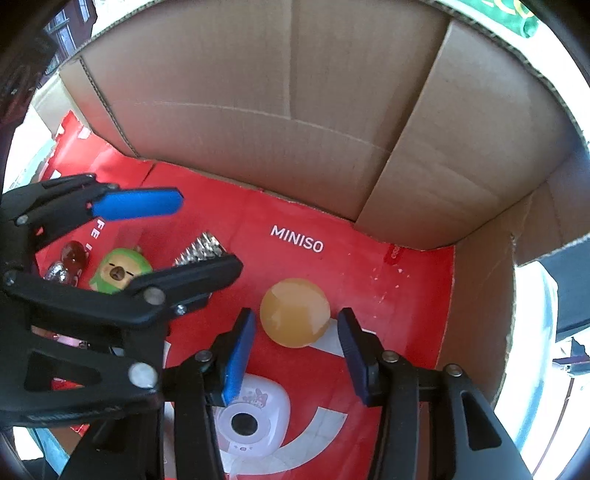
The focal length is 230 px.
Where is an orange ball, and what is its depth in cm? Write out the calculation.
Location: (294, 312)
Edges: (271, 287), (319, 339)
Apparent size = √((319 - 271)² + (339 - 287)²) = 71 px
Actual size ≈ 3.7 cm
Depth = focal length · actual size / apparent size = 230 · 3.7 / 71 = 12.0 cm
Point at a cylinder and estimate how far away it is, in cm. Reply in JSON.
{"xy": [201, 249], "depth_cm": 11.0}
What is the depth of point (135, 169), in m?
0.159
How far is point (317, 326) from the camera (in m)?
0.112
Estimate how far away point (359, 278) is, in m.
0.138
